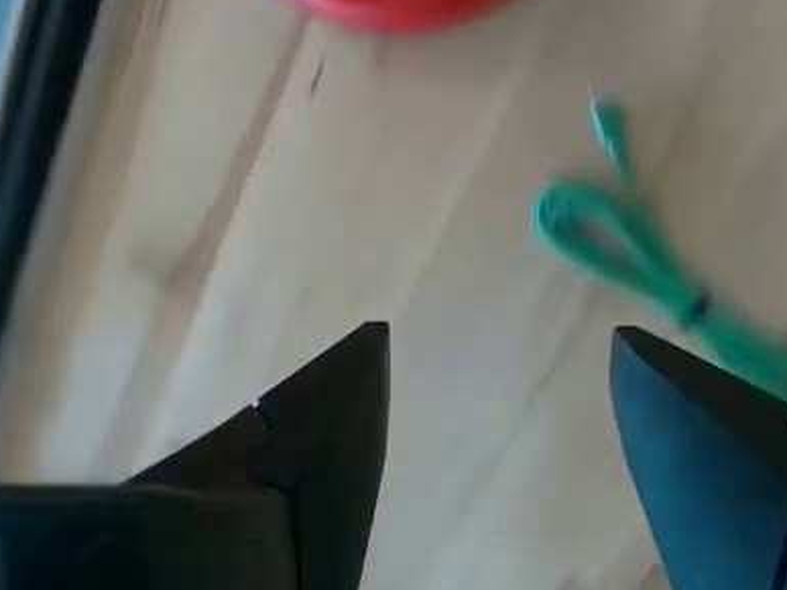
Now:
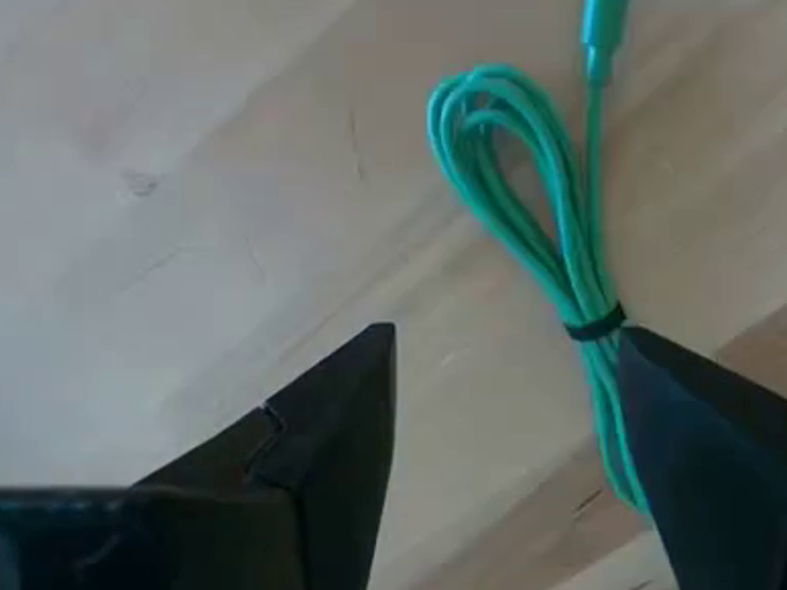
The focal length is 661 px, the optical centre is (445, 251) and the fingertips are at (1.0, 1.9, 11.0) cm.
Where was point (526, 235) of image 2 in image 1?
[619, 270]
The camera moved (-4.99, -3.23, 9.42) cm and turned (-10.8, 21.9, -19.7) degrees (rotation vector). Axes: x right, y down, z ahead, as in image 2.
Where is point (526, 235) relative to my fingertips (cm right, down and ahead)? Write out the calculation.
Same point in image 1: (619, 270)
Lens distortion: small
Without the rotation = (619, 270) rotated by (10.8, -21.9, 19.7) degrees = (372, 160)
Disparity in x = 372 - 526 = -154 px
Pixels from centre = 372 - 445 = -73 px
Depth = (focal length · move right - pixels from centre · move ahead) / disparity = (661 · (-4.99) - (-73) · 9.42) / (-154) = (-3298.39 - (-687.66)) / (-154) = -2610.73 / (-154) = 17.0 cm
Right of the camera = (x - centre x) · depth / focal length = (526 - 445) · 17.0 / 661 = 2.1 cm
Down from the camera = (y - centre y) · depth / focal length = (235 - 251) · 17.0 / 661 = -0.4 cm
Offset = (right, down, depth) - fingertips = (2.1, -0.4, 17.0) - (1.0, 1.9, 11.0) = (1.1, -2.3, 6.0) cm
Between the fingers? no
